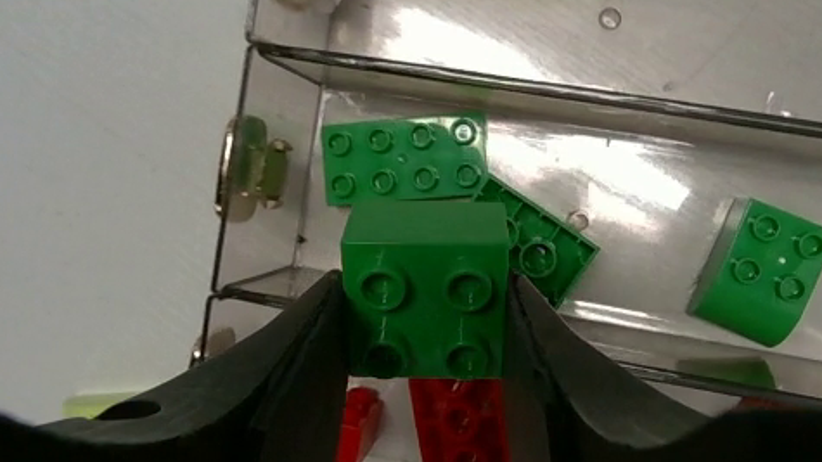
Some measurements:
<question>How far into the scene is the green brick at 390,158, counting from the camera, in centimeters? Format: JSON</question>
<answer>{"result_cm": 25.9}</answer>
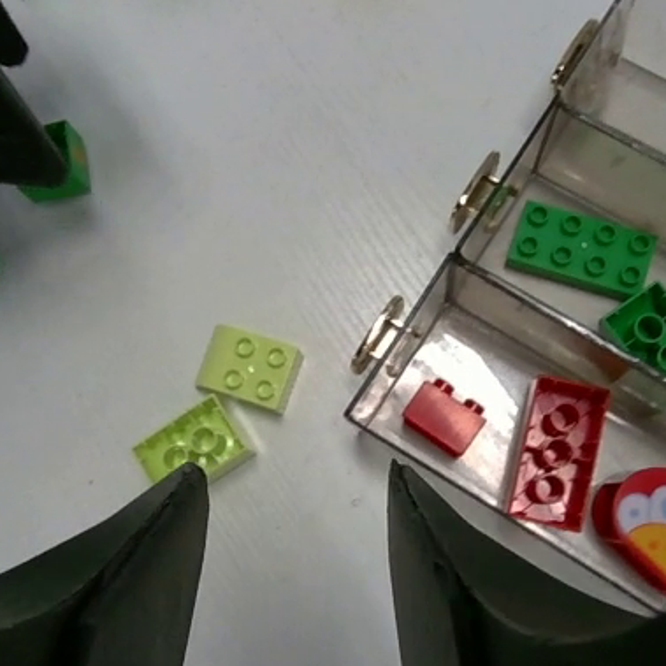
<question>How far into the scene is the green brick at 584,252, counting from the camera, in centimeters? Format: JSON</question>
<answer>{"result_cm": 32.2}</answer>
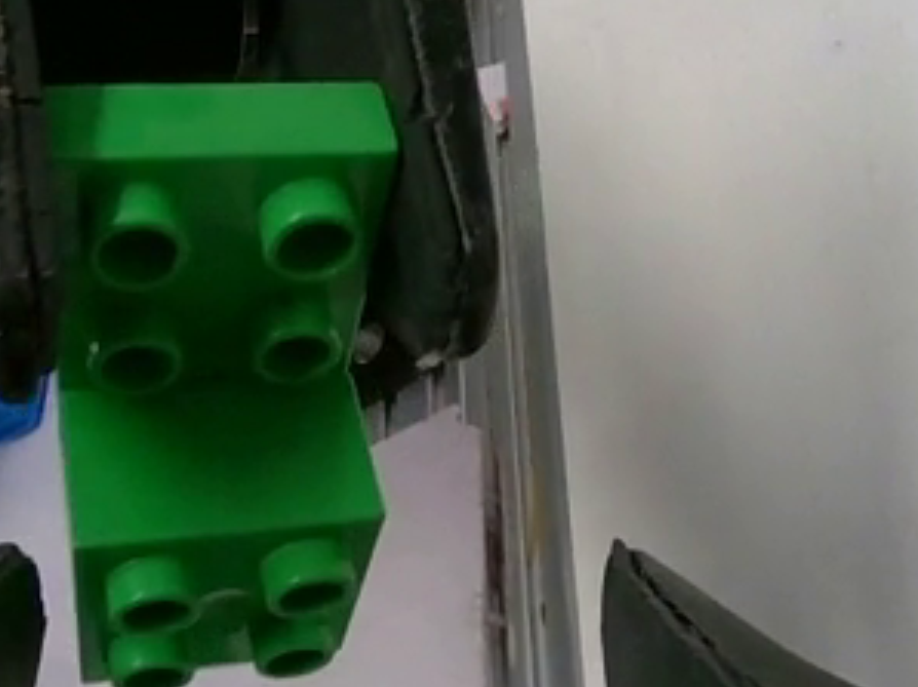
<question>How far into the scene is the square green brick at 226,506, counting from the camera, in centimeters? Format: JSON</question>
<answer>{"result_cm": 11.6}</answer>
